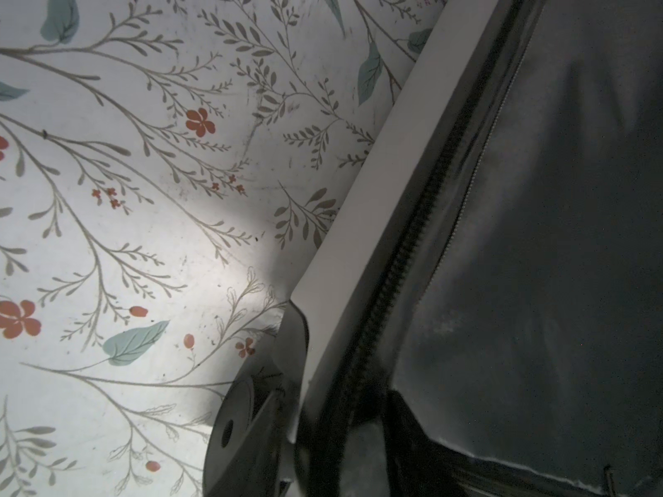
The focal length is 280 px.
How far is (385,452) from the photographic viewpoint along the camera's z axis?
0.275ft

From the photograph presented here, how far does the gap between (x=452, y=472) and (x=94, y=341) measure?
212 mm

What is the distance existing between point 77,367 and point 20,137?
0.11 metres

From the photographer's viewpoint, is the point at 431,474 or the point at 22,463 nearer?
the point at 431,474

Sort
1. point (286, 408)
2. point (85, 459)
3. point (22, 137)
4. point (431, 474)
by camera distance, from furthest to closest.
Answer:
1. point (85, 459)
2. point (22, 137)
3. point (286, 408)
4. point (431, 474)

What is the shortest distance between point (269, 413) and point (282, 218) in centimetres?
11.6

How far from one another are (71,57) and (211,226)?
0.312 ft

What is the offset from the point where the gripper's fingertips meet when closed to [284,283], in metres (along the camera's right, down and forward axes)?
(-0.030, -0.029, 0.089)

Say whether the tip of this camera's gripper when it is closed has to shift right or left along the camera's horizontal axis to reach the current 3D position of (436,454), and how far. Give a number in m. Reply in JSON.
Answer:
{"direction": "right", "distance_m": 0.026}

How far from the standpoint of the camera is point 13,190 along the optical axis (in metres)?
0.13

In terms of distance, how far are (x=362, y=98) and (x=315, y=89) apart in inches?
1.36

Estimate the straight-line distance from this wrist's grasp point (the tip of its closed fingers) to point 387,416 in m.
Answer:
0.02

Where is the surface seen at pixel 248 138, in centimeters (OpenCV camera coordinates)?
(-4.9, -6.1, 16.6)

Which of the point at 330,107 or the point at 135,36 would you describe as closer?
the point at 135,36

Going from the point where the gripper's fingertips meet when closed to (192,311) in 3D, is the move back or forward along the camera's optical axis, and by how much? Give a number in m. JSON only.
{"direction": "forward", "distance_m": 0.070}

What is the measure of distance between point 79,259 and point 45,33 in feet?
0.32

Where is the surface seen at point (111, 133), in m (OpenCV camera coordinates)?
(-0.111, -0.054, 0.141)

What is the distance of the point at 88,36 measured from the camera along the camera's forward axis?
13.4 cm

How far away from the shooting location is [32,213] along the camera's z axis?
0.436ft

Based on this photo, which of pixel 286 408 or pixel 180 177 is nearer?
pixel 286 408

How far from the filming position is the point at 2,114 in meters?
0.13

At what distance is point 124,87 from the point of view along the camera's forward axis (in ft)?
0.46

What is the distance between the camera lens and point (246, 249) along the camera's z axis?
17.2cm

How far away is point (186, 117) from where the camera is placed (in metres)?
0.15

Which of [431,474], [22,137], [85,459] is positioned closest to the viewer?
[431,474]

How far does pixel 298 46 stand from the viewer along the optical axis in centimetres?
17.1

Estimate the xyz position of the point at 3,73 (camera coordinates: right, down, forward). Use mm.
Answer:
(-146, -73, 125)
